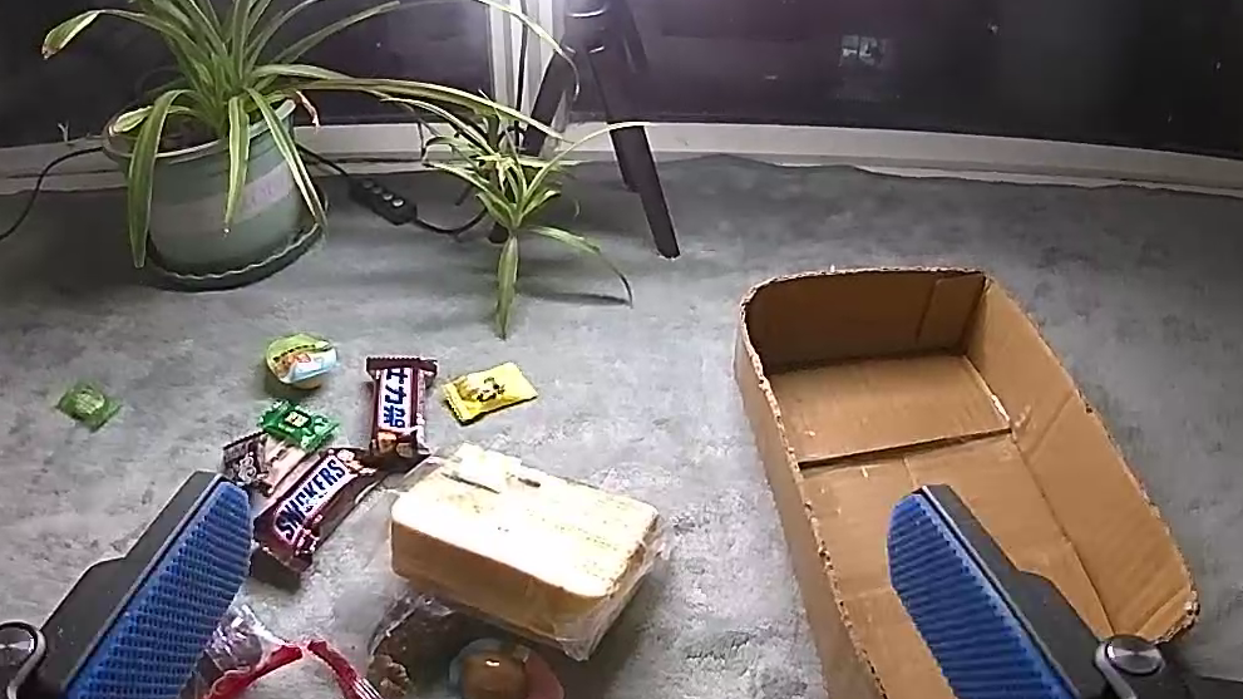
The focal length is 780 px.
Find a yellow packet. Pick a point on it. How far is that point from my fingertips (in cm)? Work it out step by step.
Where the fingertips would meet: at (568, 478), depth ≈ 12.9 cm
Yellow packet: at (486, 392), depth ≈ 43.6 cm
Ahead = object depth - fingertip depth = 43.6 - 12.9 = 30.7 cm
Right of the fingertips ≈ -4.4 cm
Down from the fingertips ≈ 3.6 cm
Straight-line distance = √(ahead² + right² + down²) = √(30.7² + (-4.4)² + 3.6²) = 31.2 cm
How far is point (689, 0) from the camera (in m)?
0.62
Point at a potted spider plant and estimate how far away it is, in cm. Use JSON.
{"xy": [479, 148], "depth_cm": 49.0}
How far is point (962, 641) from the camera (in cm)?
8.4
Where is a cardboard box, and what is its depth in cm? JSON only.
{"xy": [883, 385], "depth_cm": 42.8}
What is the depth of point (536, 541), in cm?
30.5
